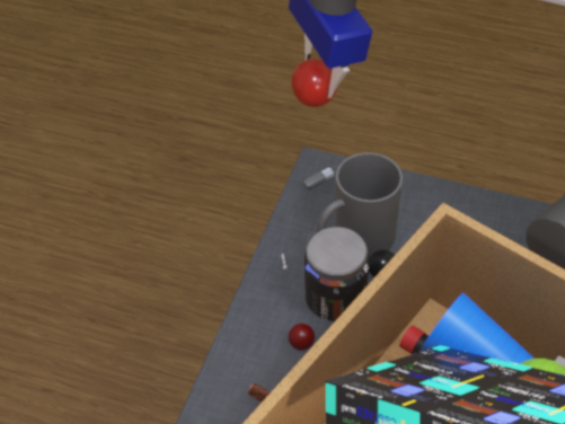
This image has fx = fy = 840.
What's the distance from my viewpoint to point (130,54)? Roughly is fine. Reply in plain English. -> Roughly 269 cm.
Estimate the camera's range to point (159,6). Roughly is fine. Reply in plain English. -> 285 cm or so.
What distance separates point (350,138) from the camera? Roughly is fine. Reply in plain English. -> Close to 242 cm.
For this image, is the mug seen at (367,184) less than 200 cm away from the camera? -> yep
Along the viewing direction, how far away is the plug seen at (317,178)? Roughly is fine. Reply in plain English. -> 117 cm or so.
The ball seen at (301,336): more than 56 cm from the lens or not? -> yep
